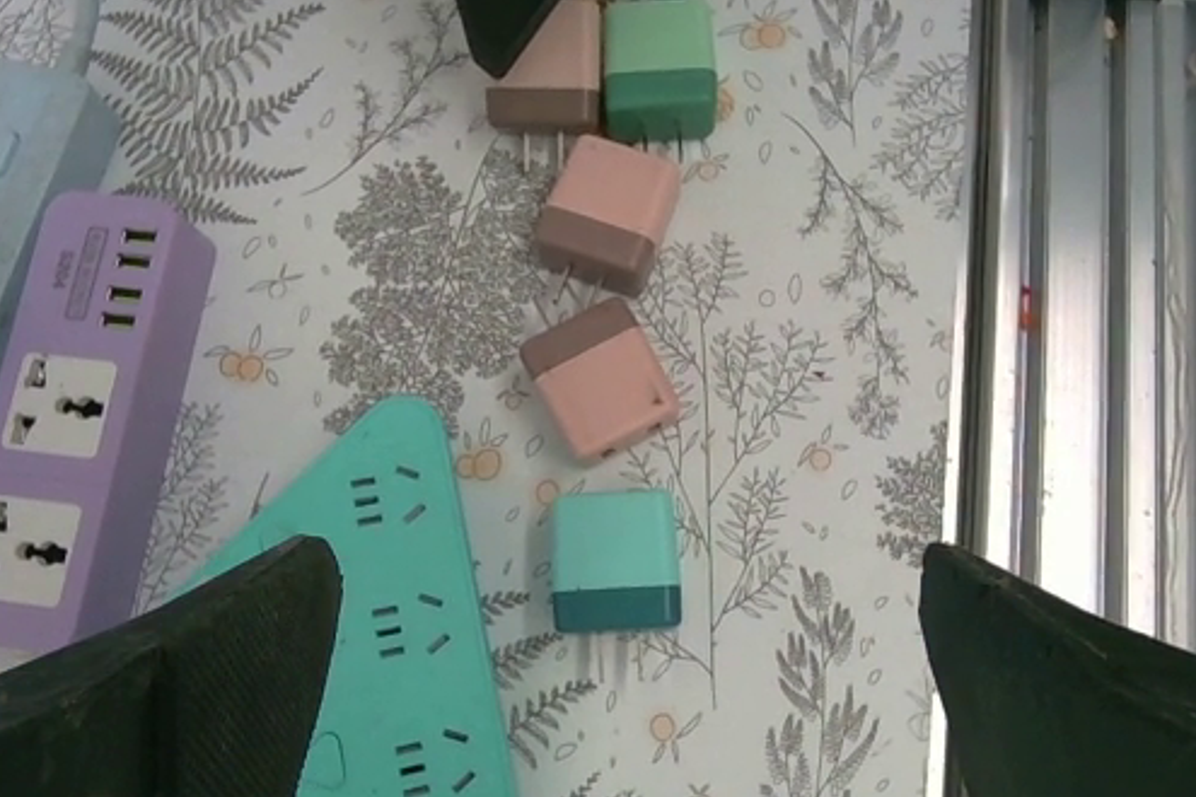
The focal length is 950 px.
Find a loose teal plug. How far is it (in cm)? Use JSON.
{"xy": [614, 563], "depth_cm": 30.3}
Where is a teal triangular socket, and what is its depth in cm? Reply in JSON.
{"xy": [392, 633], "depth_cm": 29.4}
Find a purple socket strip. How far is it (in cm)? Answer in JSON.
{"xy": [68, 404], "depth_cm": 31.9}
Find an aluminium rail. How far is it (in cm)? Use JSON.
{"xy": [1107, 344], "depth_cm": 34.1}
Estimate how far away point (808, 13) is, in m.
0.374
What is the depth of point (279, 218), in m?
0.363
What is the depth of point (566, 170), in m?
0.335
